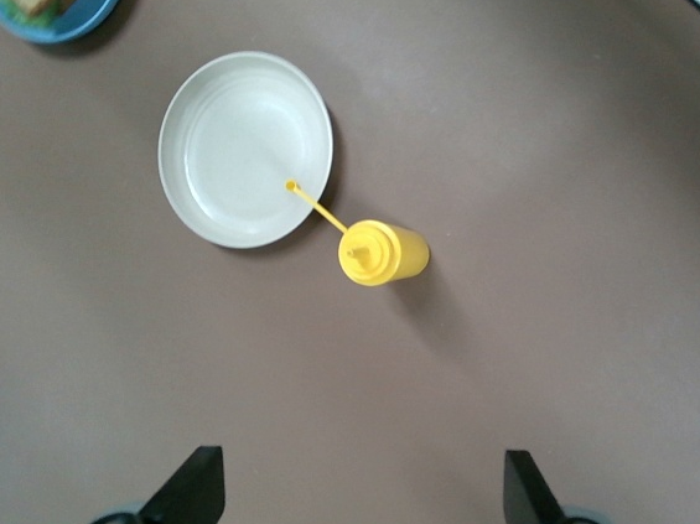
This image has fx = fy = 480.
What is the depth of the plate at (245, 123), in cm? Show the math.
Actual span ≈ 19.9 cm
Edge pixels: (245, 52), (245, 247)
Span in the image = 247 - 52 = 195 px
Depth = focal length × actual span / span in the image = 480 × 19.9 / 195 = 49.0 cm
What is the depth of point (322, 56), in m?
0.495
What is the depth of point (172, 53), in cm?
53.3
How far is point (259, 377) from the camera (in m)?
0.523
